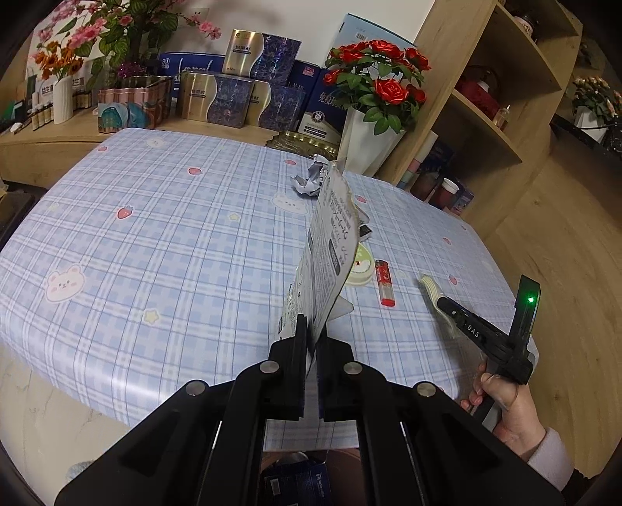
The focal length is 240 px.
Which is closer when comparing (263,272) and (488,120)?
(263,272)

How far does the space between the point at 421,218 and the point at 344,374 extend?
2.001ft

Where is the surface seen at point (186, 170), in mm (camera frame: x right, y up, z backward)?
(-229, 163, -380)

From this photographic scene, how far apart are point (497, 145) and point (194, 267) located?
1053 mm

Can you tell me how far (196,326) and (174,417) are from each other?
7.37 inches

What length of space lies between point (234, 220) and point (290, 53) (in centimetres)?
58.3

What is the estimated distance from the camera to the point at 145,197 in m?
0.30

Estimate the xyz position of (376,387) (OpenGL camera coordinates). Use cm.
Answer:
(2.1, -3.9, -6.4)

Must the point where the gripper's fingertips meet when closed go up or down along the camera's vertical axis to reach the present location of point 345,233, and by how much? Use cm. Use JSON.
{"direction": "up", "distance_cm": 4.4}

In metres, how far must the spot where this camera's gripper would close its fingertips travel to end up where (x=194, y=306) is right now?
0.16

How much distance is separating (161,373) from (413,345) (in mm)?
308

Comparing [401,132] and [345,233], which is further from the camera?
[401,132]

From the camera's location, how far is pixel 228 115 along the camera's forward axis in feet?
2.05

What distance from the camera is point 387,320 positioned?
311mm

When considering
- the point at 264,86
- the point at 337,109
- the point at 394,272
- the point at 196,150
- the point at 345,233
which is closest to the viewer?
the point at 345,233

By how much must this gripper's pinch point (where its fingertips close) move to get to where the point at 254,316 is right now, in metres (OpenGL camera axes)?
(-0.060, -0.028, -0.120)

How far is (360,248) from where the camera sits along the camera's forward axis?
0.37 m

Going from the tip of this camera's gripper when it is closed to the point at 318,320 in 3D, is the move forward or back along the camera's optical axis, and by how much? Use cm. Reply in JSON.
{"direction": "back", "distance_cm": 3.3}

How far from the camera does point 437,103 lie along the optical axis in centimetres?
45.7

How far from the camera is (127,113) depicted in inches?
16.68

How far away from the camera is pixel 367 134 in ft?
1.83

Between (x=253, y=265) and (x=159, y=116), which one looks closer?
(x=253, y=265)

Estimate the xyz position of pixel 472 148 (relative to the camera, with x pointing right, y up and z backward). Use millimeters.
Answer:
(706, 476, -781)

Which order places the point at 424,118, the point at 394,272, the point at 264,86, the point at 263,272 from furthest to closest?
1. the point at 264,86
2. the point at 424,118
3. the point at 394,272
4. the point at 263,272

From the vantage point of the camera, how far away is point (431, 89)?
0.48 meters

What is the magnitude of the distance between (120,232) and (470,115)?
3.000 ft

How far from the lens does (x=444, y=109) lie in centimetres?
73.2
